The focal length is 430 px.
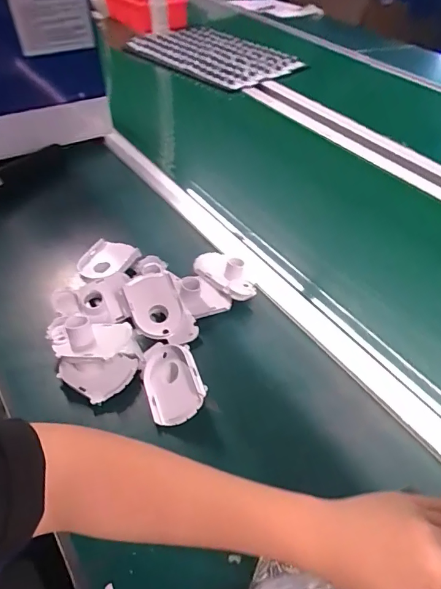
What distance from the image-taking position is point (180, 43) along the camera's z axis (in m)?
1.309

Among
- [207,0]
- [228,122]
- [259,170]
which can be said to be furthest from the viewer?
[207,0]

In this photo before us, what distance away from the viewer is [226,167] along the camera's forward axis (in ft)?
4.534

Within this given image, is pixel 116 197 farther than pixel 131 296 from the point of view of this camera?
Yes

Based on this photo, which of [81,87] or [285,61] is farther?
[285,61]

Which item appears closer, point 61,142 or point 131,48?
point 61,142

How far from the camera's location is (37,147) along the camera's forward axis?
81.8cm

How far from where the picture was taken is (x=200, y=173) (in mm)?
1375

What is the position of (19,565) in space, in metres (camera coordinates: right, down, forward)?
(-0.226, 0.307, 0.479)

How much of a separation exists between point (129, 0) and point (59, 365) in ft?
4.077

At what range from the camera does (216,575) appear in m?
0.353

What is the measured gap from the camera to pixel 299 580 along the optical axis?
0.313 meters

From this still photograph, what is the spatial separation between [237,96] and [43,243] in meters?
0.702

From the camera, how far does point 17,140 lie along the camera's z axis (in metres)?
0.793

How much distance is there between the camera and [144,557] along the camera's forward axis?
36.1cm

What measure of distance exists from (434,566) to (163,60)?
1.378 metres

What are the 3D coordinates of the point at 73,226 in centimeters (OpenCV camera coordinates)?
(-23.2, -10.6, 70.2)

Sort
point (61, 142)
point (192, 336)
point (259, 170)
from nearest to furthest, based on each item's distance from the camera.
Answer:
point (192, 336) → point (61, 142) → point (259, 170)

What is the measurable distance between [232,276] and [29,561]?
416mm

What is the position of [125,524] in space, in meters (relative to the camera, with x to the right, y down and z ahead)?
(-0.068, 0.165, 0.303)

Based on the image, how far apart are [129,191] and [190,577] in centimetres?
59.3

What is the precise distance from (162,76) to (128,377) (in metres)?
1.086

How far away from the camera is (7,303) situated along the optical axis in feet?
1.908
